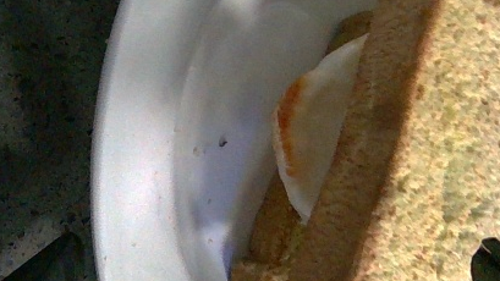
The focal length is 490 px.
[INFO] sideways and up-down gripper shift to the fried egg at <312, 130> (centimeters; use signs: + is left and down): -1.5, -0.3
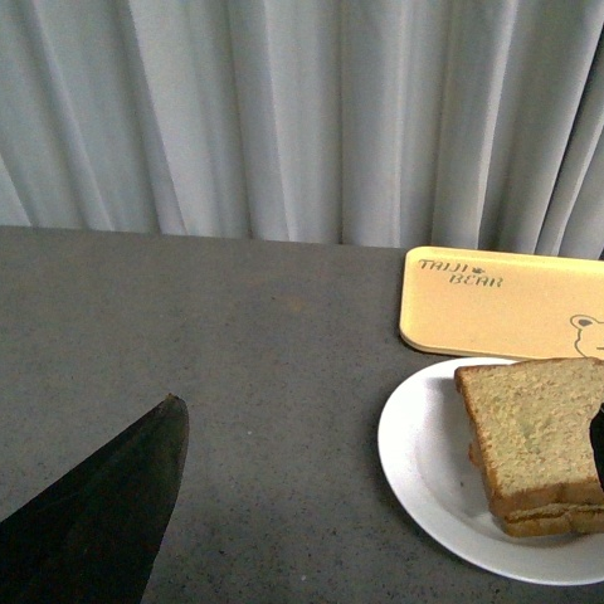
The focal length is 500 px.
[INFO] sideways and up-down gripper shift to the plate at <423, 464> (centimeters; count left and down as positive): -5.3, 21.8
